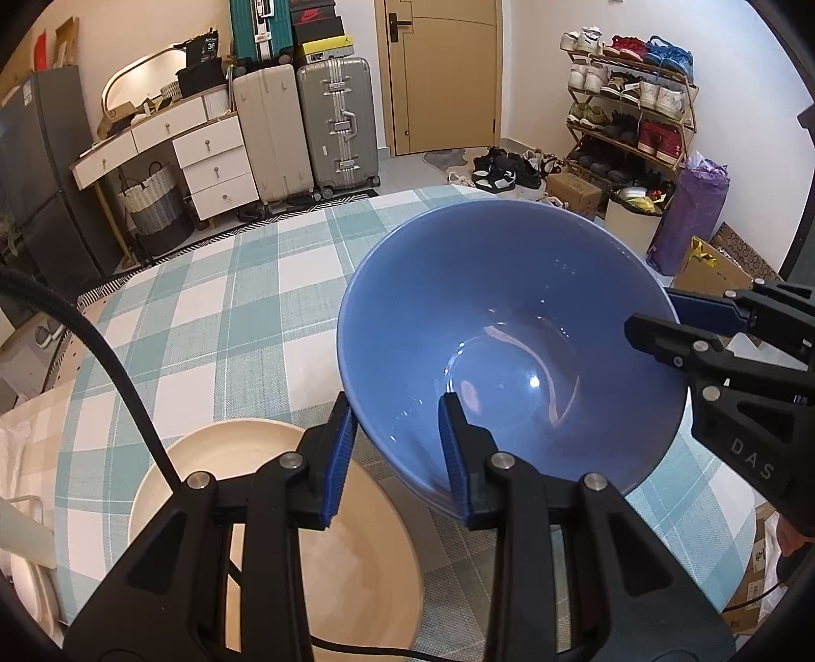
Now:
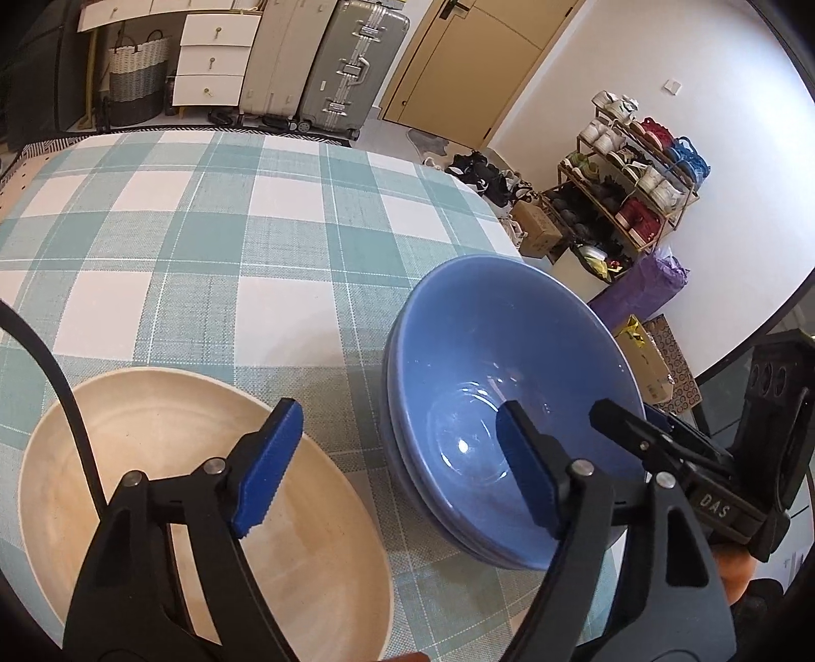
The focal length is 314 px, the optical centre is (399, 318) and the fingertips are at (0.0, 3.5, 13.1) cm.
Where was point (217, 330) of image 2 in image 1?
[273, 389]
